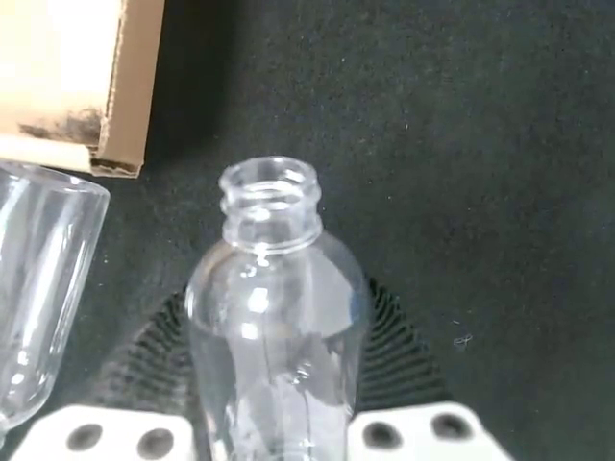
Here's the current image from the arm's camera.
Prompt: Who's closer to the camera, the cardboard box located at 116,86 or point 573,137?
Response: the cardboard box located at 116,86

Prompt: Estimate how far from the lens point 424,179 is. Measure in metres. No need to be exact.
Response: about 0.18 metres

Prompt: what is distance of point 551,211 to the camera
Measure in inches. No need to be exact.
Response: about 7 inches

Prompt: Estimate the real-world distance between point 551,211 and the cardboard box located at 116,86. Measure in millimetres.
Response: about 177 millimetres

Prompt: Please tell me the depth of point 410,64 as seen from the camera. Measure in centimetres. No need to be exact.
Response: about 18 centimetres

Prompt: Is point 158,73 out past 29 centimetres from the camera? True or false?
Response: false

